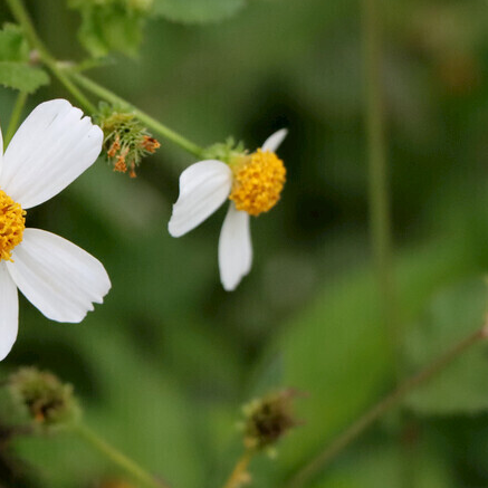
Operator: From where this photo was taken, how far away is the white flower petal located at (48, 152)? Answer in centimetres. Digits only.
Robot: 18.5
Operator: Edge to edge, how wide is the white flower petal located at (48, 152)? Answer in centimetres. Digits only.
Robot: 1.0
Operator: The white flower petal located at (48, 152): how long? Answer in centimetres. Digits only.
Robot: 1.4
